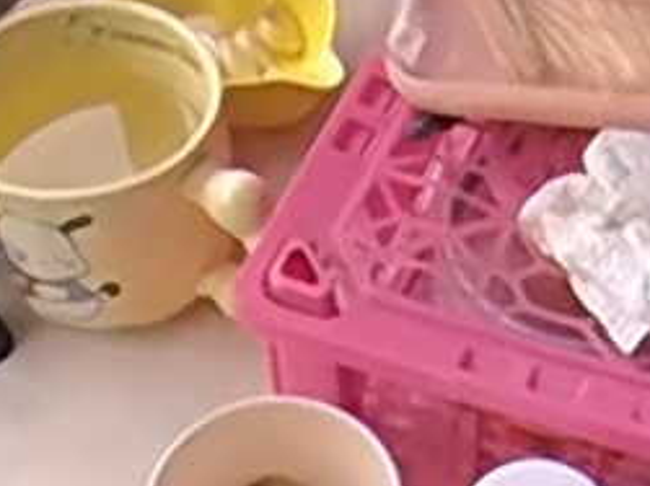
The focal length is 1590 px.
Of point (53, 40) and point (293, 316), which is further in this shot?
point (53, 40)

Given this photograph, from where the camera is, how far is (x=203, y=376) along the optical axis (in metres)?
0.57

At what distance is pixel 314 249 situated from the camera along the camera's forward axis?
1.538ft

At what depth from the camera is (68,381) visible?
57.9 cm

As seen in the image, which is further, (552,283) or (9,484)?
(9,484)

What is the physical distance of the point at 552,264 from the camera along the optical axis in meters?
0.46

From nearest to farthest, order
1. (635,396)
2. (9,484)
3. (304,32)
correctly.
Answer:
(635,396) → (9,484) → (304,32)

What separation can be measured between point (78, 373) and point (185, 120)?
0.10 metres

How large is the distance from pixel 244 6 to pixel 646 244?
0.931 feet

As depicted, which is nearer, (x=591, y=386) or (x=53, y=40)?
(x=591, y=386)

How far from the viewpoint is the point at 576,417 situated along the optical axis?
1.425 ft

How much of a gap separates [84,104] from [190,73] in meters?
0.04

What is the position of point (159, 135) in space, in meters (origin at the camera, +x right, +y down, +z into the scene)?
(-0.059, -0.038, 0.587)

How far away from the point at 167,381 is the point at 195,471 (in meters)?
0.05

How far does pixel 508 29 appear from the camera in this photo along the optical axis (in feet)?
1.65

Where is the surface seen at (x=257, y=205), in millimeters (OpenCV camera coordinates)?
(-22, -12, 536)

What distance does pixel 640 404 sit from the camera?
432 millimetres

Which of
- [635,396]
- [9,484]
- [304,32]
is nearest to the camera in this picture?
[635,396]

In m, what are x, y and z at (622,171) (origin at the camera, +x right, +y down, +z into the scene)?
(0.087, -0.021, 0.464)

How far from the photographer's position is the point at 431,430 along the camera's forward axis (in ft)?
1.65

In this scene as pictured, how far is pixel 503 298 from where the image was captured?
46.9 centimetres

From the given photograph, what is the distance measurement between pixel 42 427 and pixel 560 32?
0.23 metres

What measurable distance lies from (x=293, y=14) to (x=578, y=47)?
200 mm
